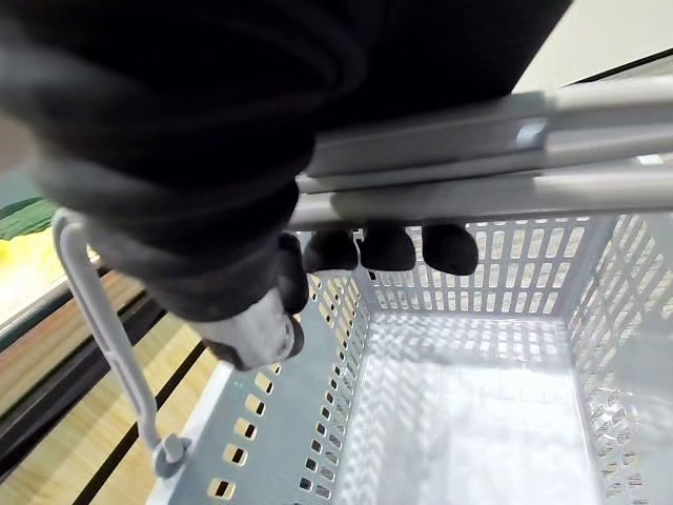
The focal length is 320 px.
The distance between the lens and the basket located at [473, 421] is 31.5 centimetres.
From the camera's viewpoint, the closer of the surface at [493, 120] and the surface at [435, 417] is the surface at [493, 120].
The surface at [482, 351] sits 34.1 centimetres from the camera.
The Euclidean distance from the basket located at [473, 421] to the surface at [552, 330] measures 12.5 centimetres.
